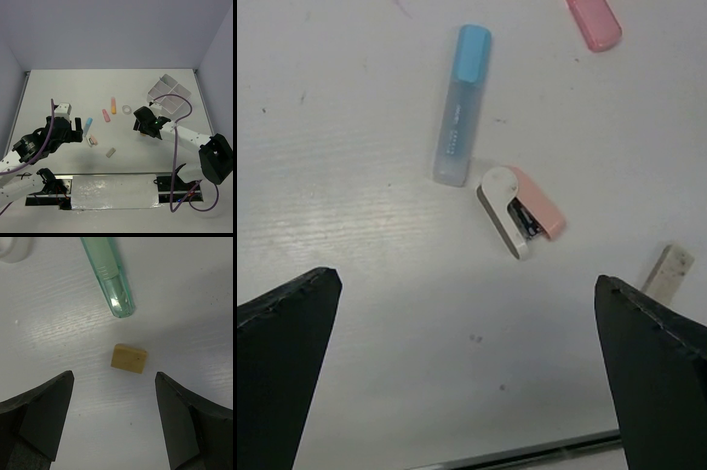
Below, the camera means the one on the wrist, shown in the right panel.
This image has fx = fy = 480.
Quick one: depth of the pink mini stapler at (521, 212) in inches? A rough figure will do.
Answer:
13 inches.
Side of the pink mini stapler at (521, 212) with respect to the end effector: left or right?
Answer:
Right.
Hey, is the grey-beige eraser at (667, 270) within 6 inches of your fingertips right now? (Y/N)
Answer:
N.
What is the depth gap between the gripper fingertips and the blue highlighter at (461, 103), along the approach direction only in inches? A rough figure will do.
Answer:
8 inches.
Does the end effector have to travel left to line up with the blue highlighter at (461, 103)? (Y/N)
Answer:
Y.
